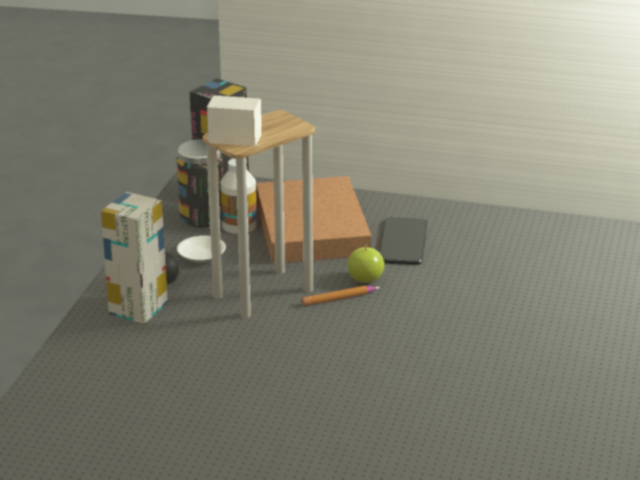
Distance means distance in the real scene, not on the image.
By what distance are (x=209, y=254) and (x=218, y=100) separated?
37.0 cm

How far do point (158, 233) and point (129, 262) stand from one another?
0.216 feet

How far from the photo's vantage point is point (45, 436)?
2.294 m

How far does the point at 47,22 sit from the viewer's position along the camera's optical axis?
5.530 m

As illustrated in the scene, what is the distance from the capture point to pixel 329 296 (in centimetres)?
260.5

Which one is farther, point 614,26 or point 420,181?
point 420,181

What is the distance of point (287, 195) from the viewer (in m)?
2.852

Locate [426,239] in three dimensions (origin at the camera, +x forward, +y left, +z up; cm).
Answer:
(279.2, -18.2, 0.1)

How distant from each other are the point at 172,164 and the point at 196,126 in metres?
1.718

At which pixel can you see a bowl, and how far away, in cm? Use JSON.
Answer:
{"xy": [197, 249], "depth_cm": 275.7}

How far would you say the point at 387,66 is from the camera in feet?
10.360

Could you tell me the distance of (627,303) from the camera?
260.3 cm

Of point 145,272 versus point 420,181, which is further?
point 420,181

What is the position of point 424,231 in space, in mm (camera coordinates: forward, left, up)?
(2800, -179, 15)

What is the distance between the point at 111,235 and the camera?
250.4 centimetres

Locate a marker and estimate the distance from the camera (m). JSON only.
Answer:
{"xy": [337, 295], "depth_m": 2.609}

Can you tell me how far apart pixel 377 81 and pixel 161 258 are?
31.13 inches

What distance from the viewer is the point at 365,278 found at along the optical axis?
2.639 m
